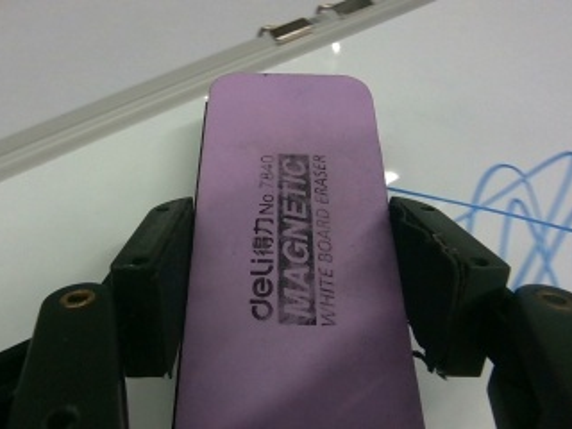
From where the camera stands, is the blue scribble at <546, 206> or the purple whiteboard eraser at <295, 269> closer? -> The purple whiteboard eraser
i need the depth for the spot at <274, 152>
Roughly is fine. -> About 10 cm
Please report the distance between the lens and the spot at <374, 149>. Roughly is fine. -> About 10 cm
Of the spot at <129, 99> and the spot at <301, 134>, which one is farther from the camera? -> The spot at <129, 99>
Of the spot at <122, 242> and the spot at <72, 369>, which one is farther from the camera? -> The spot at <122, 242>
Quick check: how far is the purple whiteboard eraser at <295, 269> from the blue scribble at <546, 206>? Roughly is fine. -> About 11 cm
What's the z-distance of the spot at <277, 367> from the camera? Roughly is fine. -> About 8 cm
